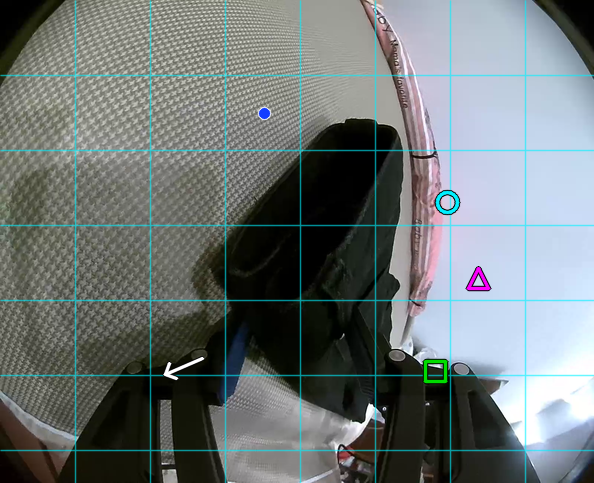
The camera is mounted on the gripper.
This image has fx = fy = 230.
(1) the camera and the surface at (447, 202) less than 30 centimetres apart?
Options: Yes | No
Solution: No
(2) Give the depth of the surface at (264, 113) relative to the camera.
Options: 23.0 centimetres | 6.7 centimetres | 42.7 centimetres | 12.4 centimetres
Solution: 12.4 centimetres
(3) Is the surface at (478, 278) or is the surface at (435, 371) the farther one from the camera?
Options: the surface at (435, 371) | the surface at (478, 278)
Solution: the surface at (478, 278)
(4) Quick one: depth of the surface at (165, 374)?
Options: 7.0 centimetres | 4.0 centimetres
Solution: 7.0 centimetres
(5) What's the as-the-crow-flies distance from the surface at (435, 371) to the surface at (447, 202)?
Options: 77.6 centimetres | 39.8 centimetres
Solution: 77.6 centimetres
